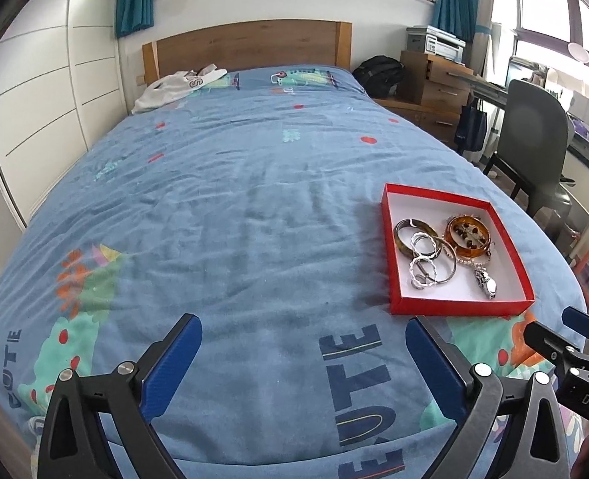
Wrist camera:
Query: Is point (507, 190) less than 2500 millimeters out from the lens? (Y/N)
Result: Y
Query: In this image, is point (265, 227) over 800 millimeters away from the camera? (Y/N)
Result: N
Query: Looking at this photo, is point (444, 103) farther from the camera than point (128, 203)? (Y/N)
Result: Y
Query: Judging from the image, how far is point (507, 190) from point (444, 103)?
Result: 852 millimeters
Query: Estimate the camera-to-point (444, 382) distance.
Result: 62 millimeters
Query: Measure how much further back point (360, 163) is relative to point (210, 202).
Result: 94 millimeters
